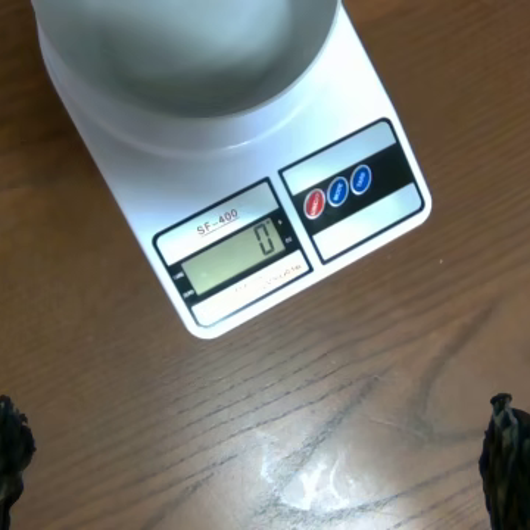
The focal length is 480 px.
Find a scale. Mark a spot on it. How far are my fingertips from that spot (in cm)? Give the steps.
Where the fingertips would meet: pixel (255, 435), depth ≈ 9.5 cm
Scale: pixel (267, 192), depth ≈ 24.7 cm
Forward = object depth − fingertip depth = 24.7 − 9.5 = 15.2 cm
Right of the fingertips ≈ 0.4 cm
Down from the fingertips ≈ -7.2 cm
Total distance = √(forward² + right² + down²) = √(15.2² + 0.4² + (-7.2)²) = 16.8 cm
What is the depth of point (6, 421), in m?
0.09
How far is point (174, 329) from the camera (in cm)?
26.1
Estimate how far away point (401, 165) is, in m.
0.26
